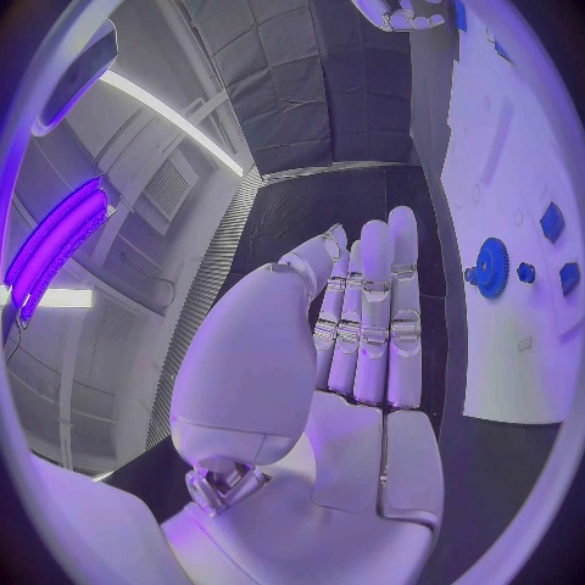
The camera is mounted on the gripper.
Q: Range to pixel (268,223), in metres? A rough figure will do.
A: 1.12 metres
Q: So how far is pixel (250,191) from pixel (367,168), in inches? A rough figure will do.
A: 40 inches
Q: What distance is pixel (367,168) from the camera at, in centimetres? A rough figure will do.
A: 99 centimetres
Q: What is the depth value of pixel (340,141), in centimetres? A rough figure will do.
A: 96 centimetres
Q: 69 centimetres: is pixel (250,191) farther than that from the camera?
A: yep
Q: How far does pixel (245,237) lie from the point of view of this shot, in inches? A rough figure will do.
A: 46 inches
